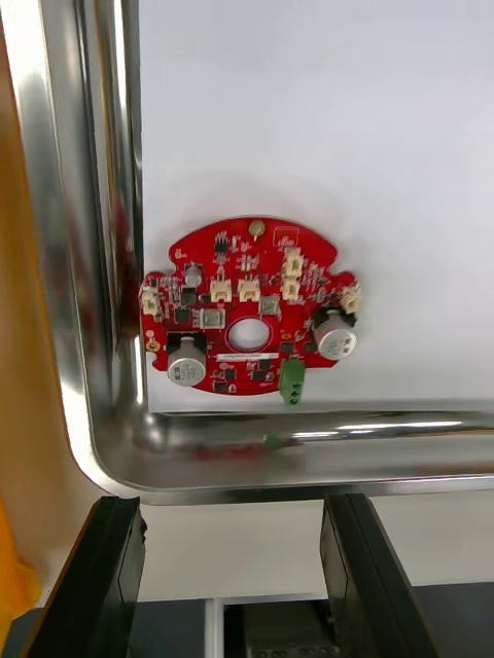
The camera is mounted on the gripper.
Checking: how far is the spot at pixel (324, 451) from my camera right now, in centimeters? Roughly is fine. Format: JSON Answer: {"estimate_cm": 20}
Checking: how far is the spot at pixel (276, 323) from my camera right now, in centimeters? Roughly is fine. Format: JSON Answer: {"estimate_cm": 17}
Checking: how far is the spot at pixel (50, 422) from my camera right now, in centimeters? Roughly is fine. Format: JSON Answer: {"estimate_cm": 20}
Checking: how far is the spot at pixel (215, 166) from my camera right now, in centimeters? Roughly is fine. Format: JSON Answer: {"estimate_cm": 15}
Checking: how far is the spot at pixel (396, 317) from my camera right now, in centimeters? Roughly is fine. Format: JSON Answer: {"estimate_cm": 19}
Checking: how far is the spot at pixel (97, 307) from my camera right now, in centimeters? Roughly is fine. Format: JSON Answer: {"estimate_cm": 15}
